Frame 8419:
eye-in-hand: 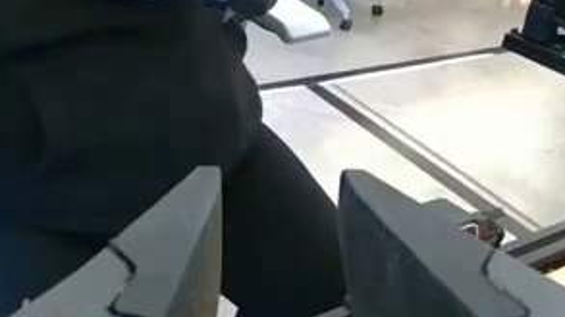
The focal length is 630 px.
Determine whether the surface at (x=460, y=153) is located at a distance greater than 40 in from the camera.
Yes
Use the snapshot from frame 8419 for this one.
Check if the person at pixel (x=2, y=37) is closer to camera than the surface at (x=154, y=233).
No
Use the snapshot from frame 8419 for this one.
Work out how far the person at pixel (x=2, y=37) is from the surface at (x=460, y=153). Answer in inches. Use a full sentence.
Taking depth into account, the person at pixel (x=2, y=37) and the surface at (x=460, y=153) are 80.5 in apart.
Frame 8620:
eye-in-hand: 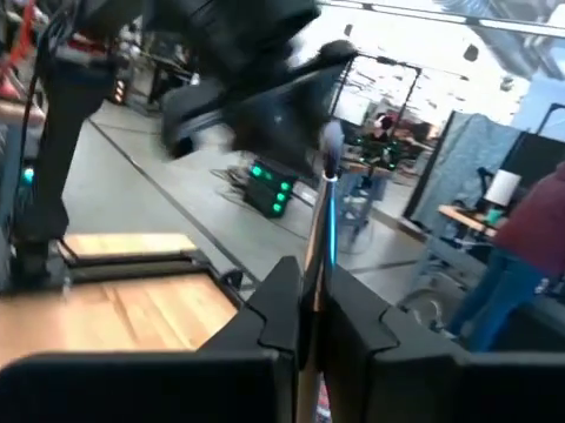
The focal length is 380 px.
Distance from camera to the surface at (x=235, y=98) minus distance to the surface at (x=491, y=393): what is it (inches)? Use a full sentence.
Measured from the camera, the surface at (x=235, y=98) sits behind the surface at (x=491, y=393) by 8.7 in.
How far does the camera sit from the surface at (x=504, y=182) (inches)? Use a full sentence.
Measured from the camera, the surface at (x=504, y=182) is 114.9 in away.
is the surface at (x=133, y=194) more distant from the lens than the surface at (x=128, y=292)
Yes
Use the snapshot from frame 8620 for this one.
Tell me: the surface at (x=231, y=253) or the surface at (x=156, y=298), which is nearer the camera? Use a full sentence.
Comparing how far the surface at (x=231, y=253) and the surface at (x=156, y=298) are from the camera, the nearer is the surface at (x=156, y=298).
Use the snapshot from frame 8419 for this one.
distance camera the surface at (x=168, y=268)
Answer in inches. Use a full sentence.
The surface at (x=168, y=268) has a depth from the camera of 2.8 in.
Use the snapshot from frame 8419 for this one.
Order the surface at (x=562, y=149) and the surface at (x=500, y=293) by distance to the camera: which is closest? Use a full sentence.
Of the surface at (x=562, y=149) and the surface at (x=500, y=293), the camera is closer to the surface at (x=500, y=293).
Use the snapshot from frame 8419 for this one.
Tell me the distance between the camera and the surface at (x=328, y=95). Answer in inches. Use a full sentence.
The picture puts the surface at (x=328, y=95) at a depth of 100.6 in.
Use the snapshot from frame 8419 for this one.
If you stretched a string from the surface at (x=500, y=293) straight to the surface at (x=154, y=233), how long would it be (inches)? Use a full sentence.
The straight-line distance between the surface at (x=500, y=293) and the surface at (x=154, y=233) is 1.6 in.
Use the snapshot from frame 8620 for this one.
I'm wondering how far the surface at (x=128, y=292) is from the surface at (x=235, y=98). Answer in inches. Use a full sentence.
Measured point to point, the surface at (x=235, y=98) and the surface at (x=128, y=292) are 23.6 in apart.
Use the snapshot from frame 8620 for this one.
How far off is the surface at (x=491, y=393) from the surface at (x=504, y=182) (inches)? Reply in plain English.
Straight-line distance, the surface at (x=504, y=182) to the surface at (x=491, y=393): 131.3 in.
